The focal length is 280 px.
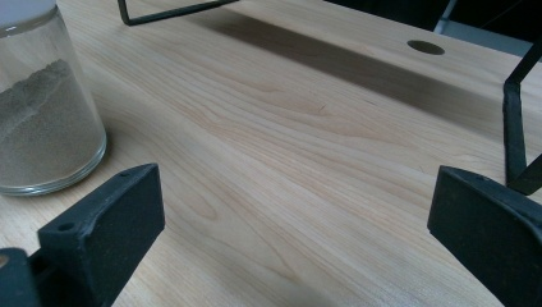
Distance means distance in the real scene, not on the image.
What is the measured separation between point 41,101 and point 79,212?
14.1 centimetres

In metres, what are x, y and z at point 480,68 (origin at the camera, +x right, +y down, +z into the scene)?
(0.311, -0.126, 0.409)

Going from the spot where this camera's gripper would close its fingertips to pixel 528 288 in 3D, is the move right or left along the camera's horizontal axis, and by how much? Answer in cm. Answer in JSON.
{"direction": "right", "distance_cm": 4.8}

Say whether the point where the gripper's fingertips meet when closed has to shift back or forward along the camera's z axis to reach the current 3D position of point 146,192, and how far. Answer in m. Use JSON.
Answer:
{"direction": "back", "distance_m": 0.029}

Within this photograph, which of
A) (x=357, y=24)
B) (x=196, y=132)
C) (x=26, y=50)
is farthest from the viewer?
(x=357, y=24)

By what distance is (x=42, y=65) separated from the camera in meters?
0.16

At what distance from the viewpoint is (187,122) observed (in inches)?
10.27

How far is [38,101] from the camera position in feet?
0.53

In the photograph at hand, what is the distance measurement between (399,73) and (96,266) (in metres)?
0.40

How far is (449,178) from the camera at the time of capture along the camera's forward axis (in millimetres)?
84

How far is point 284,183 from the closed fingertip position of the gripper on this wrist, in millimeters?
105

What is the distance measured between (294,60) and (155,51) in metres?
0.18

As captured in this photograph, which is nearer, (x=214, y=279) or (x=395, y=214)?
(x=214, y=279)

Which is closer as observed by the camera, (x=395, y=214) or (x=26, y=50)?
(x=26, y=50)

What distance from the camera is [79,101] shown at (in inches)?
7.18

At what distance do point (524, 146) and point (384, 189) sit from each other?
18.0cm

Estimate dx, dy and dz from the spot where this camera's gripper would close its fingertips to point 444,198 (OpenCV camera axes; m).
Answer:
(0.046, 0.008, -0.026)

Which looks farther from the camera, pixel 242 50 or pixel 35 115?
pixel 242 50

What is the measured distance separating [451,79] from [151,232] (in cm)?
42.1

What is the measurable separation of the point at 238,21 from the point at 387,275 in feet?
1.45

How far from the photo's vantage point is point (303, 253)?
6.89 inches

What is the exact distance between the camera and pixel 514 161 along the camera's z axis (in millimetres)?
252

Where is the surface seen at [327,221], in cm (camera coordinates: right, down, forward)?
(4.0, 4.8, 19.4)

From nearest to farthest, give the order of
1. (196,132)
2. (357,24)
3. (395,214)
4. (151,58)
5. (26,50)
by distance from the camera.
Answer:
1. (26,50)
2. (395,214)
3. (196,132)
4. (151,58)
5. (357,24)

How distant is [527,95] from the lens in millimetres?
355

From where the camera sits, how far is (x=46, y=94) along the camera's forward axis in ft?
0.53

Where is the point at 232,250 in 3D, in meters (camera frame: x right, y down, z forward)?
(-0.024, 0.060, 0.173)
